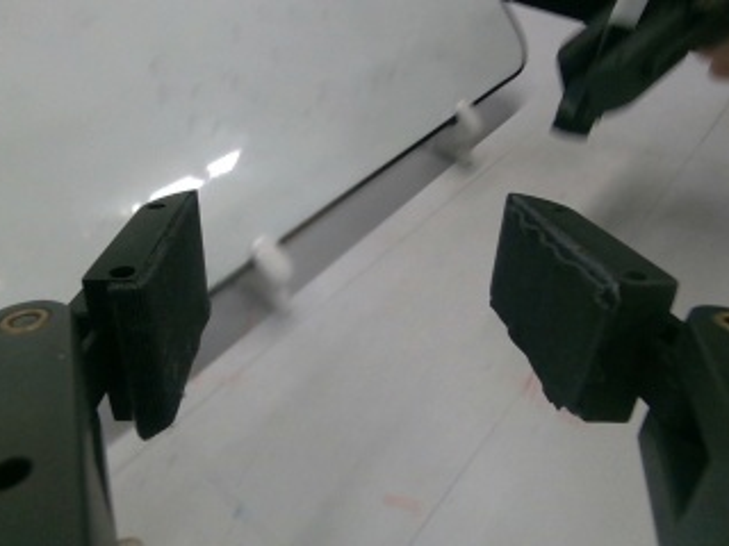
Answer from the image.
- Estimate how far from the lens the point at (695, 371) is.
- About 0.07 m
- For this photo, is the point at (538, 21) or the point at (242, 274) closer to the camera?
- The point at (242, 274)
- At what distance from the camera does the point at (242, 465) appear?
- About 0.18 m
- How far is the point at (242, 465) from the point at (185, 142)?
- About 0.13 m
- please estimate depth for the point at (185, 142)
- About 0.20 m
